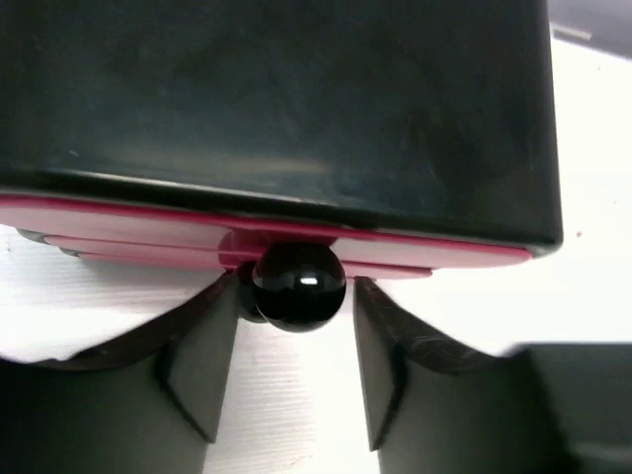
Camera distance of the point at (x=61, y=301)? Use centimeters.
roughly 23.6 centimeters
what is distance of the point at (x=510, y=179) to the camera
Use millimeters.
roughly 121 millimeters
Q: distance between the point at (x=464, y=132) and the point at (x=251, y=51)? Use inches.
roughly 2.6 inches
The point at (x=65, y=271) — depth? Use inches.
roughly 9.4 inches
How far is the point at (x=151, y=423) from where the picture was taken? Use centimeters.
roughly 6.9 centimeters
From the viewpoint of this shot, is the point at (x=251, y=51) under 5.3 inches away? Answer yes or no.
yes
